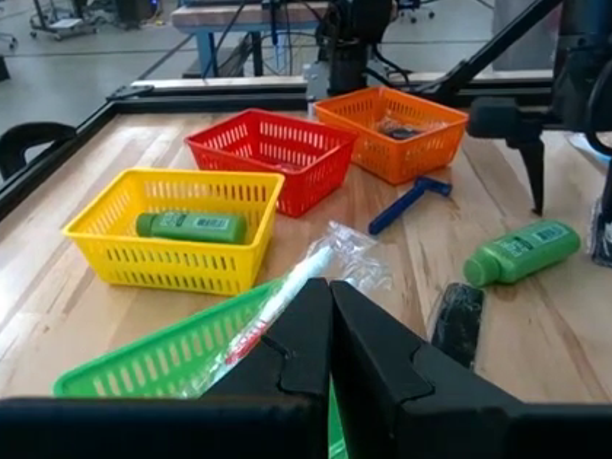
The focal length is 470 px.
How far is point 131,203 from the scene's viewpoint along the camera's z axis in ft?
1.422

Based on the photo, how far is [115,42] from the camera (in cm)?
447.1

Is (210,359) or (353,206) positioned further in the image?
(353,206)

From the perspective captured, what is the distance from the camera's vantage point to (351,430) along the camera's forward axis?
83 mm

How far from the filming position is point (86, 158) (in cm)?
60.4

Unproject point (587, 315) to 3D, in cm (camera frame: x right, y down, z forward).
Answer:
(20.2, 6.2, 34.4)

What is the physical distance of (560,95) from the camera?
38.3cm

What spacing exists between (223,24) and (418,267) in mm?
1537

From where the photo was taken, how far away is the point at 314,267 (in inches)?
10.83

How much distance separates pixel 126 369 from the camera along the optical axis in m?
0.256

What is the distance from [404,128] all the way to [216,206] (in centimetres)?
26.0

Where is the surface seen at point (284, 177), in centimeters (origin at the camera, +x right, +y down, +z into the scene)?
(-2.0, -4.8, 43.3)

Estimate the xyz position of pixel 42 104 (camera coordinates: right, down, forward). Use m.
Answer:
(-1.930, -0.920, 3.370)

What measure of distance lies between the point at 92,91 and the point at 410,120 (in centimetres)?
355.4

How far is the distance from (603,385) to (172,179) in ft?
1.195

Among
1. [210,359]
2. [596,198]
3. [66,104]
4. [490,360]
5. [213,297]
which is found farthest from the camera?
[66,104]

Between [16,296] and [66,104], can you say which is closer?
[16,296]

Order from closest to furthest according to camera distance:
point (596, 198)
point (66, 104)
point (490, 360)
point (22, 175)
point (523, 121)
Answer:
point (490, 360)
point (523, 121)
point (596, 198)
point (22, 175)
point (66, 104)

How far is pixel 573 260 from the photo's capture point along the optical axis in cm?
39.8

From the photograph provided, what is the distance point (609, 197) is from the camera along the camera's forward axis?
1.359 feet

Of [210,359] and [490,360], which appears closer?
[210,359]

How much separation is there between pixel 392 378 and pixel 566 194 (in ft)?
1.627

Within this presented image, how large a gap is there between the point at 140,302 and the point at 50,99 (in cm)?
366.7
